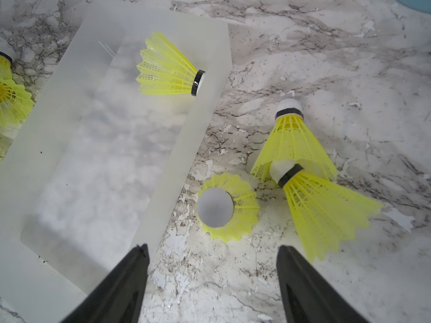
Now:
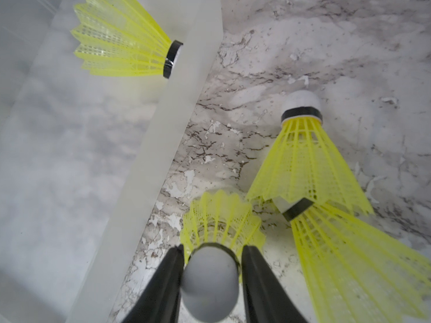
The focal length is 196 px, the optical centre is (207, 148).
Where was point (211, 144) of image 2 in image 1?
[225, 141]
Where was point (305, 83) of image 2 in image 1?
[292, 95]
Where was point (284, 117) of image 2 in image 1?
[276, 117]
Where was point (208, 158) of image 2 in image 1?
[222, 150]
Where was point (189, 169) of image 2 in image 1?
[209, 159]
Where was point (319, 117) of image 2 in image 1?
[301, 115]
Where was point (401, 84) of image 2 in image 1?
[362, 93]
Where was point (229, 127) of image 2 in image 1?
[237, 128]
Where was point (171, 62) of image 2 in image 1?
[197, 83]
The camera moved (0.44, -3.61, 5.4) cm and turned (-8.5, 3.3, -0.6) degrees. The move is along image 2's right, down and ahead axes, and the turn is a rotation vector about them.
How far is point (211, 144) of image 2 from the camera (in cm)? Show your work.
Same point in image 1: (225, 141)
Lens distortion: small
Corrected for the turn = (225, 141) rotated by (8.5, -3.3, 0.6) degrees = (214, 112)
Parallax in y = 112 − 144 = -32 px
Pixels from centre = 112 − 148 = -36 px
Depth = (focal length × move down − pixels from centre × move ahead) / parallax = (196 × (-3.61) − (-36) × 5.4) / (-32) = (-707.56 − (-194.4)) / (-32) = -513.16 / (-32) = 16.0 cm
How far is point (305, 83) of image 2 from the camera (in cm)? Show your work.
Same point in image 1: (292, 95)
Lens distortion: small, but non-square pixels can throw off triangulation
Depth ≈ 15.2 cm
